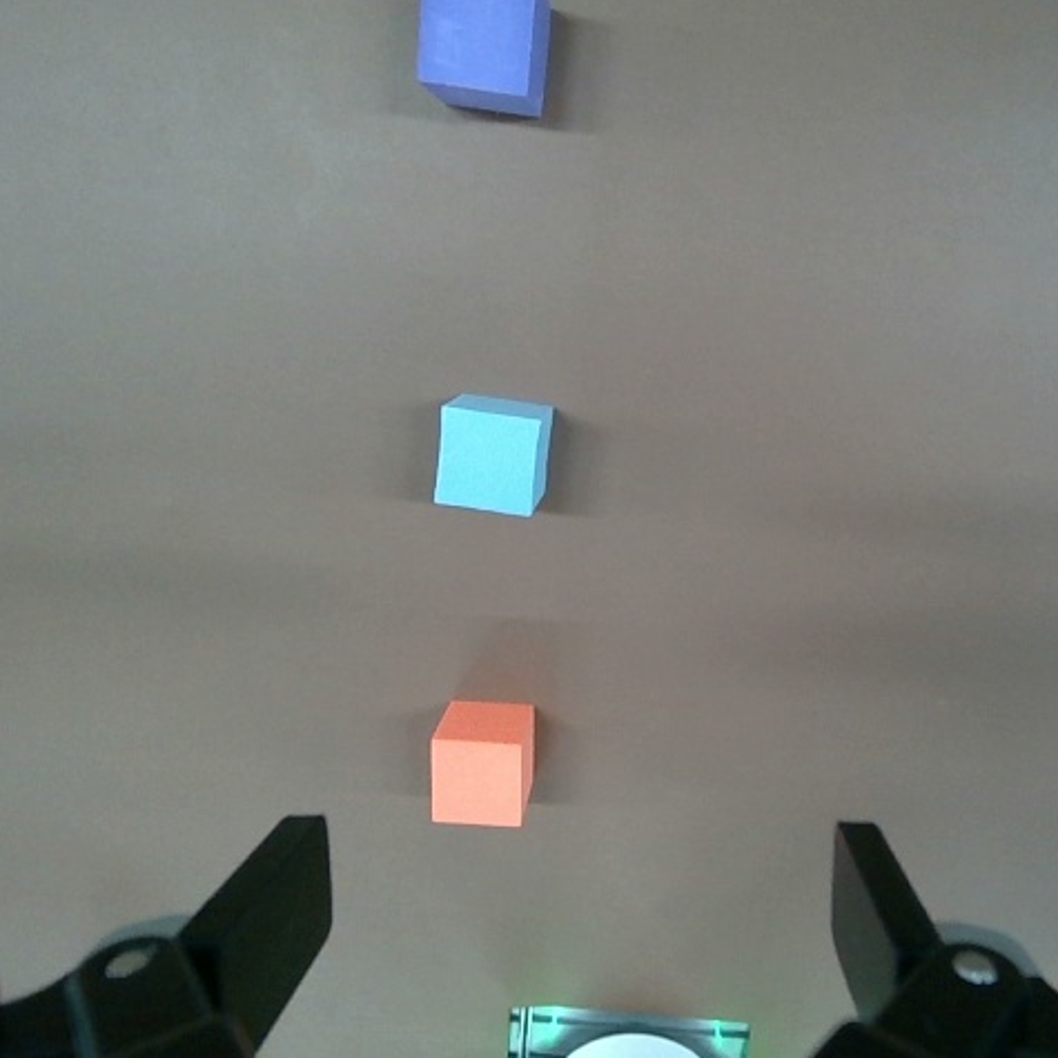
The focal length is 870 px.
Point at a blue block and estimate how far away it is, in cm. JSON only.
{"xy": [479, 34], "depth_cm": 45.3}
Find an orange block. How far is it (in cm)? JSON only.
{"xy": [479, 751], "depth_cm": 56.8}
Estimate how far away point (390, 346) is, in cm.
55.4
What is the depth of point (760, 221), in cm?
53.2
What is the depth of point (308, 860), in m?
0.141
